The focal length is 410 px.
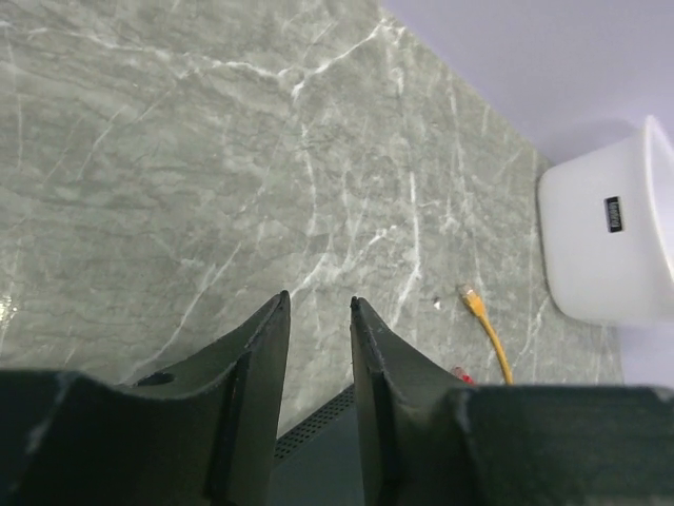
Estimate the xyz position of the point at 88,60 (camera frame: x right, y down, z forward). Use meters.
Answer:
(-0.127, -0.100, 0.210)

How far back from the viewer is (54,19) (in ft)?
0.66

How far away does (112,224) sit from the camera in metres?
0.20

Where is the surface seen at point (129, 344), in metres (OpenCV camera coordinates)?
(-0.101, 0.043, 0.200)

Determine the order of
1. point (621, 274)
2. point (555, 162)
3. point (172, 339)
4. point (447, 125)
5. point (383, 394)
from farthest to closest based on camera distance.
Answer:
point (555, 162) → point (621, 274) → point (447, 125) → point (172, 339) → point (383, 394)

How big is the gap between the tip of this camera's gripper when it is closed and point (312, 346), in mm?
134

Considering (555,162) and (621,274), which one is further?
(555,162)

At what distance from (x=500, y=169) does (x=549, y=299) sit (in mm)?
196

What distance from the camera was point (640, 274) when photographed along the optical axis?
477 mm

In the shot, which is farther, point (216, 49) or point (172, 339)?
point (216, 49)

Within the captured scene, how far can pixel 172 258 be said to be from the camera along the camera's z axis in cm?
22.2

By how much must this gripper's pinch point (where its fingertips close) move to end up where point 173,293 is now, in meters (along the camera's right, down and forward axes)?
(-0.081, 0.003, 0.070)

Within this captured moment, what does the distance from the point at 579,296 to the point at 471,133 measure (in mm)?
264

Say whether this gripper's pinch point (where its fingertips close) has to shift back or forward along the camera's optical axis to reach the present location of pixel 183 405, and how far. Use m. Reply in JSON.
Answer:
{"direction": "back", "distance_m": 0.103}

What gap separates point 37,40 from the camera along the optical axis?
19.6 cm

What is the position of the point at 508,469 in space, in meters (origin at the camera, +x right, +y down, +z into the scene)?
(0.013, 0.016, 0.030)

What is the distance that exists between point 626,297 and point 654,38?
292 millimetres

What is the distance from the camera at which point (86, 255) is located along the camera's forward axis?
194 mm

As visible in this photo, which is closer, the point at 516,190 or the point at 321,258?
the point at 321,258

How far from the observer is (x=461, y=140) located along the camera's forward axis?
474 millimetres

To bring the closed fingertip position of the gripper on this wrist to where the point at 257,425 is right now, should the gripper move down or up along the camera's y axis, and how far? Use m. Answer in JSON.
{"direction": "down", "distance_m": 0.018}

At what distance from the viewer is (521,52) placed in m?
0.47

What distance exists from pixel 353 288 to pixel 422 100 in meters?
0.23

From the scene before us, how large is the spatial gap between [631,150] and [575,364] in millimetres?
305

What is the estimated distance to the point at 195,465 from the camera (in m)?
0.06

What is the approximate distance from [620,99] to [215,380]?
25.71 inches

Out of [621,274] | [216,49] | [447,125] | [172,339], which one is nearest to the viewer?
[172,339]
